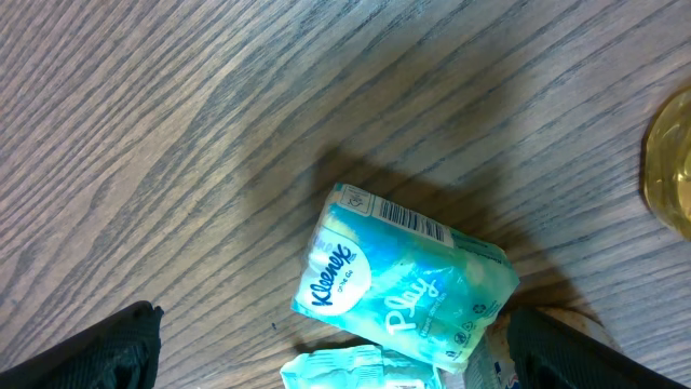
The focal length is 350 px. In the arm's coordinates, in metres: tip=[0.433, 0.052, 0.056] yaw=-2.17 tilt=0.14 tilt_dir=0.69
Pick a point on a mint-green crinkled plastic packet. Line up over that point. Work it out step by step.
Mint-green crinkled plastic packet: at (406, 282)
Spot straight below the gripper: (352, 265)
Gap right in the picture ≈ 0.019 m
Gap up in the picture ≈ -0.004 m
Picture right, in the arm's axes = (cos(yaw), sin(yaw)) = (cos(-2.17), sin(-2.17)) = (-0.564, -0.826)
Picture up, in the arm's axes = (-sin(yaw), cos(yaw)) = (0.826, -0.564)
Move = gap right · picture right + gap up · picture up = 0.019 · (-0.564, -0.826) + (-0.004) · (0.826, -0.564) = (-0.014, -0.013) m
Goal = tip + move = (0.433, 0.052) + (-0.014, -0.013) = (0.419, 0.039) m
Length of the move = √((-0.014)² + (-0.013)²) = 0.019 m
Lined up before moving (within 0.02 m)? 0.019 < 0.02, so yes
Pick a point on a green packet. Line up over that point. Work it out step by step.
Green packet: at (368, 366)
Spot straight below the gripper: (352, 265)
Gap right in the picture ≈ 0.005 m
Gap up in the picture ≈ -0.084 m
Picture right, in the arm's axes = (cos(yaw), sin(yaw)) = (cos(-2.17), sin(-2.17)) = (-0.564, -0.826)
Picture up, in the arm's axes = (-sin(yaw), cos(yaw)) = (0.826, -0.564)
Move = gap right · picture right + gap up · picture up = 0.005 · (-0.564, -0.826) + (-0.084) · (0.826, -0.564) = (-0.072, 0.043) m
Goal = tip + move = (0.433, 0.052) + (-0.072, 0.043) = (0.361, 0.095) m
Length of the move = √((-0.072)² + 0.043²) = 0.084 m
Lined up before moving (within 0.02 m)? 0.084 ≥ 0.02, so no
